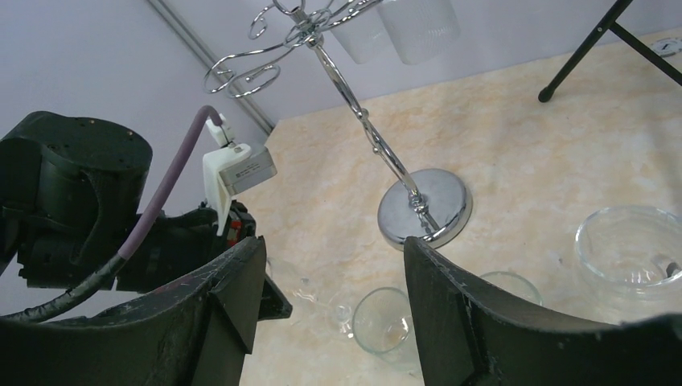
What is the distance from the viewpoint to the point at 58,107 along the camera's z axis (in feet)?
2.182

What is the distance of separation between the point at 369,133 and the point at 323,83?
0.470 m

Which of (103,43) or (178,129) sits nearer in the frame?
(103,43)

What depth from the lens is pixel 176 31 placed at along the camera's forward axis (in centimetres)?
84.3

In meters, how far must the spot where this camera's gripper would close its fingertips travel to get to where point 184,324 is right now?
0.083

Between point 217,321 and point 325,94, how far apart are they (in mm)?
848

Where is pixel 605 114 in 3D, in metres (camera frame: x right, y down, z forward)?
(0.372, -0.113, 0.483)

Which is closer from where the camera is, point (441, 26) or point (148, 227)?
point (148, 227)

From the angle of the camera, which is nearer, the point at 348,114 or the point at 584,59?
the point at 584,59

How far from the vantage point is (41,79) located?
64.5 centimetres

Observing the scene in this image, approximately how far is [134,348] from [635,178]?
20.63 inches

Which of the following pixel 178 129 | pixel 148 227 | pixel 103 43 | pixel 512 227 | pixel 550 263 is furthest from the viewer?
pixel 178 129

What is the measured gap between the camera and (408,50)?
0.369 m

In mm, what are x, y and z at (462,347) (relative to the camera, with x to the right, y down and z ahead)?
(28, 35, 80)

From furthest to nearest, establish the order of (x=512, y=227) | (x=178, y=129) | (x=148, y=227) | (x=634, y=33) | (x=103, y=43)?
(x=178, y=129) > (x=103, y=43) > (x=634, y=33) > (x=512, y=227) > (x=148, y=227)

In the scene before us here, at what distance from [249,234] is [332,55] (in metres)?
0.615

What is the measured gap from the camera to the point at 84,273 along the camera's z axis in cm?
23.0

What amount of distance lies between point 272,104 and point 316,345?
2.306 feet

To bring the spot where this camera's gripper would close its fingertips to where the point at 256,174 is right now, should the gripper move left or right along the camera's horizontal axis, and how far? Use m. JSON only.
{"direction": "left", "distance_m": 0.058}

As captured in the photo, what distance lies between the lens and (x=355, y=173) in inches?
27.26

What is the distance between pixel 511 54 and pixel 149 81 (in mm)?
776

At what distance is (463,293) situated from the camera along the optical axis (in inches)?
3.39

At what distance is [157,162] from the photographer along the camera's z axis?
0.812 metres

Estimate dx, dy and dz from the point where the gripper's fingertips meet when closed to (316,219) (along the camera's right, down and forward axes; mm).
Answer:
(-44, 27, 520)

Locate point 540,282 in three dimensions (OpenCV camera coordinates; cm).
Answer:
(22.8, 10.0, 39.4)

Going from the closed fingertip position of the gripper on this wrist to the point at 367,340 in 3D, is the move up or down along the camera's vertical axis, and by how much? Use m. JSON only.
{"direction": "down", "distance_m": 0.124}

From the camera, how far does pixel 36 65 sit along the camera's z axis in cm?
64.0
